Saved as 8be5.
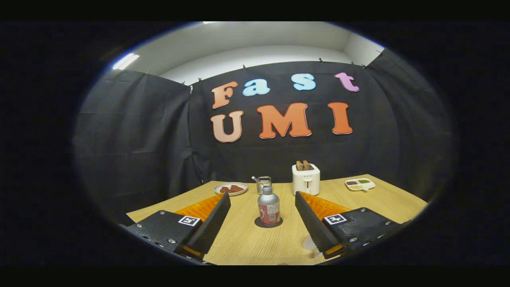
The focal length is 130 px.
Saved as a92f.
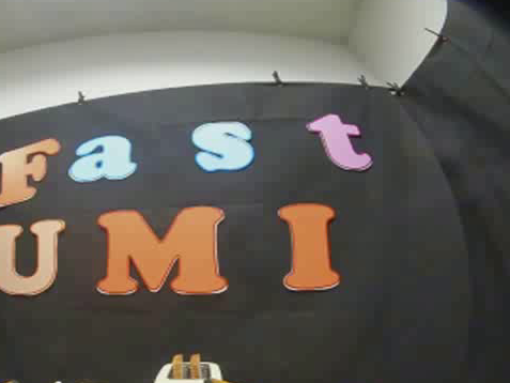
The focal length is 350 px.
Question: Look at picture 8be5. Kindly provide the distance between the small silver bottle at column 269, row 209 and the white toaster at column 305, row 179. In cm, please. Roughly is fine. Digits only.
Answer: 26

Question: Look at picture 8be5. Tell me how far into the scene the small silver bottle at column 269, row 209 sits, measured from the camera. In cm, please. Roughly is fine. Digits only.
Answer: 33

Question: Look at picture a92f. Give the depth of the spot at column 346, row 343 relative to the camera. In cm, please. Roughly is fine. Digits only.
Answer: 83

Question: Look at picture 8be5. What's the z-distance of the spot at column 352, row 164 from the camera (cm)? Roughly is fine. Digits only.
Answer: 71

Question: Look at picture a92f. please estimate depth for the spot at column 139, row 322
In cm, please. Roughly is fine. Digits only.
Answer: 80

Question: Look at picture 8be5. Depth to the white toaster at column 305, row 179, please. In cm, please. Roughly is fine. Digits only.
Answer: 52

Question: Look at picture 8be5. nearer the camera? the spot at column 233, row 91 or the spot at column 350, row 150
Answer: spot at column 350, row 150

